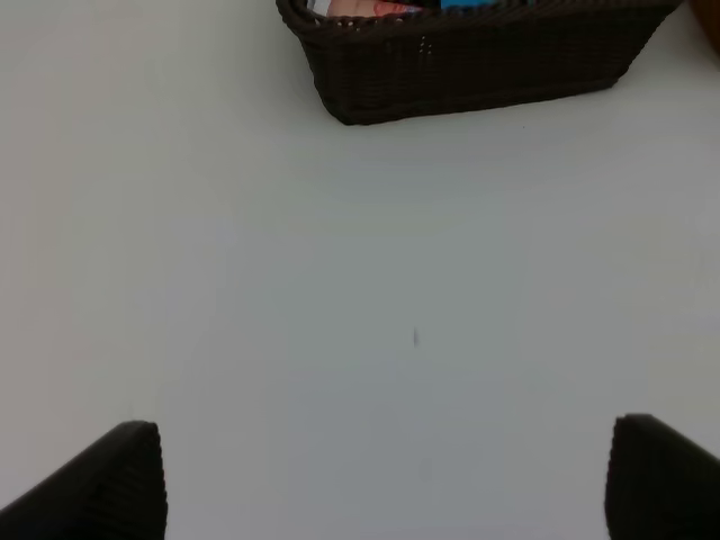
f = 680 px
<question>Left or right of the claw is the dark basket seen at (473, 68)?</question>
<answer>right</answer>
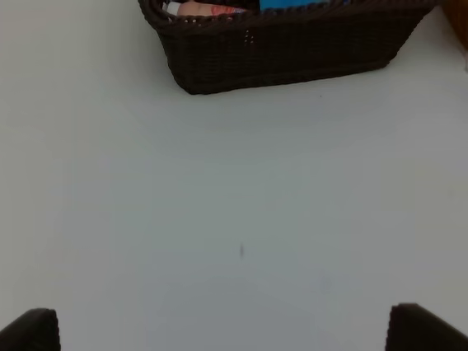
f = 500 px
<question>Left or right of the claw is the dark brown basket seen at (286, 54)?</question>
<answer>right</answer>
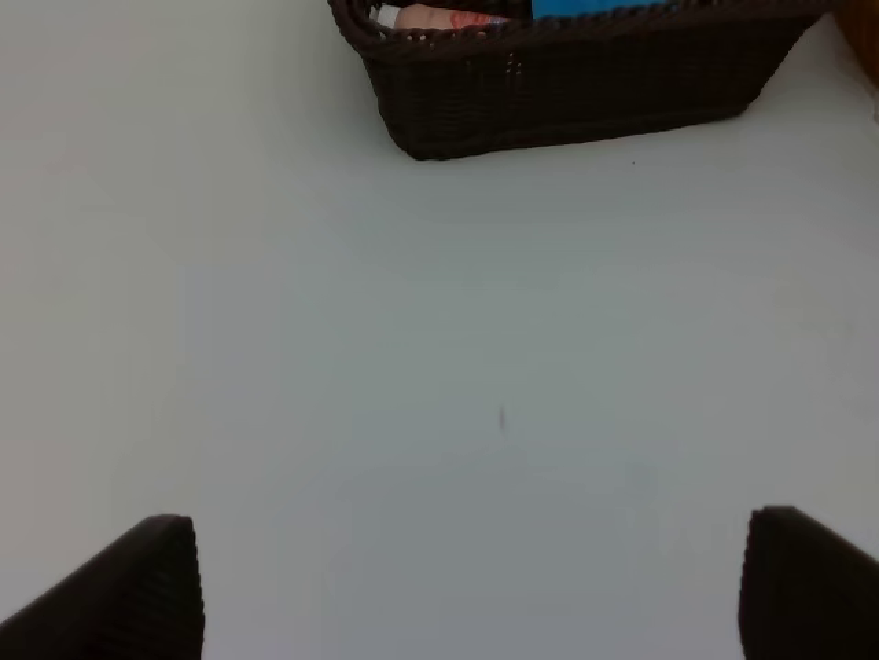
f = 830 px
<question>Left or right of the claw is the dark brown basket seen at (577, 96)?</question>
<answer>right</answer>
